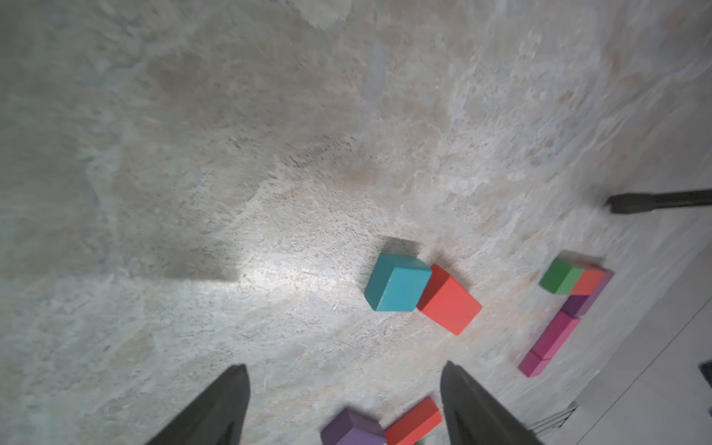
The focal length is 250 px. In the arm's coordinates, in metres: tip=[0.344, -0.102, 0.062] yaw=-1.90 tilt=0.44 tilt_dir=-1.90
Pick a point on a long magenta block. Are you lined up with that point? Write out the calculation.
Long magenta block: at (564, 323)
Going straight down, the gripper lands at: (308, 294)
Gap right in the picture: about 0.302 m
Gap up in the picture: about -0.135 m
Picture right, in the arm's axes = (cos(yaw), sin(yaw)) = (cos(-1.90), sin(-1.90)) = (-0.323, -0.946)
Picture up, in the arm's axes = (-sin(yaw), cos(yaw)) = (0.946, -0.323)
Move = gap right * picture right + gap up * picture up = 0.302 * (-0.323, -0.946) + (-0.135) * (0.946, -0.323) = (-0.225, -0.242) m
New position = tip + move = (0.344, -0.102) + (-0.225, -0.242) = (0.119, -0.344) m
Length of the move = sqrt((-0.225)^2 + (-0.242)^2) = 0.330 m
Lined up (within 0.02 m)? 0.330 >= 0.02, so no
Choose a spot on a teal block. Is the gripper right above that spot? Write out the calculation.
Teal block: at (399, 279)
Going straight down, the gripper lands at: (308, 294)
Gap right in the picture: about 0.047 m
Gap up in the picture: about 0.005 m
Picture right, in the arm's axes = (cos(yaw), sin(yaw)) = (cos(-1.90), sin(-1.90)) = (-0.323, -0.946)
Picture up, in the arm's axes = (-sin(yaw), cos(yaw)) = (0.946, -0.323)
Move = gap right * picture right + gap up * picture up = 0.047 * (-0.323, -0.946) + 0.005 * (0.946, -0.323) = (-0.010, -0.046) m
New position = tip + move = (0.344, -0.102) + (-0.010, -0.046) = (0.334, -0.148) m
Length of the move = sqrt((-0.010)^2 + (-0.046)^2) = 0.047 m
Lined up (within 0.02 m)? 0.047 >= 0.02, so no
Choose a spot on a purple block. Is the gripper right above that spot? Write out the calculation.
Purple block: at (352, 428)
Going straight down, the gripper lands at: (308, 294)
Gap right in the picture: about 0.023 m
Gap up in the picture: about -0.121 m
Picture right, in the arm's axes = (cos(yaw), sin(yaw)) = (cos(-1.90), sin(-1.90)) = (-0.323, -0.946)
Picture up, in the arm's axes = (-sin(yaw), cos(yaw)) = (0.946, -0.323)
Move = gap right * picture right + gap up * picture up = 0.023 * (-0.323, -0.946) + (-0.121) * (0.946, -0.323) = (-0.122, 0.017) m
New position = tip + move = (0.344, -0.102) + (-0.122, 0.017) = (0.222, -0.085) m
Length of the move = sqrt((-0.122)^2 + 0.017^2) = 0.123 m
Lined up (within 0.02 m)? 0.123 >= 0.02, so no
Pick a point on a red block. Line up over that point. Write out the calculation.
Red block: at (446, 303)
Going straight down, the gripper lands at: (308, 294)
Gap right in the picture: about 0.088 m
Gap up in the picture: about -0.026 m
Picture right, in the arm's axes = (cos(yaw), sin(yaw)) = (cos(-1.90), sin(-1.90)) = (-0.323, -0.946)
Picture up, in the arm's axes = (-sin(yaw), cos(yaw)) = (0.946, -0.323)
Move = gap right * picture right + gap up * picture up = 0.088 * (-0.323, -0.946) + (-0.026) * (0.946, -0.323) = (-0.053, -0.075) m
New position = tip + move = (0.344, -0.102) + (-0.053, -0.075) = (0.291, -0.177) m
Length of the move = sqrt((-0.053)^2 + (-0.075)^2) = 0.092 m
Lined up already (within 0.02 m)? 0.092 >= 0.02, so no
